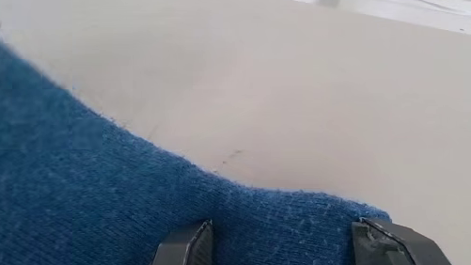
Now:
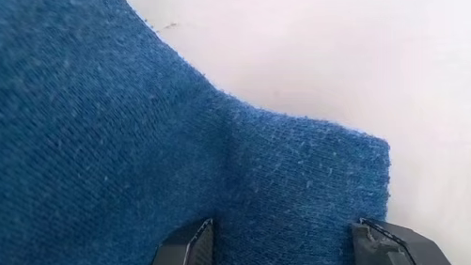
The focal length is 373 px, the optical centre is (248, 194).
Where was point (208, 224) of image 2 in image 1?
on the gripper
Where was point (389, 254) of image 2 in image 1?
on the gripper
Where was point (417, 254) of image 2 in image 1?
on the gripper
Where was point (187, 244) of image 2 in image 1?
on the gripper
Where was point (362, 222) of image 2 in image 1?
on the gripper
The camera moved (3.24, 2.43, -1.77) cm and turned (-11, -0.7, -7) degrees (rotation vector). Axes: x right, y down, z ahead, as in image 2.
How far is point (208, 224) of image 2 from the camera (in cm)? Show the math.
Same point in image 1: it moves with the camera, so can't triangulate
Depth by eye ≈ 9.0 cm
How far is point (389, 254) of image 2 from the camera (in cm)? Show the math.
Same point in image 1: it moves with the camera, so can't triangulate
Depth by eye ≈ 7.2 cm
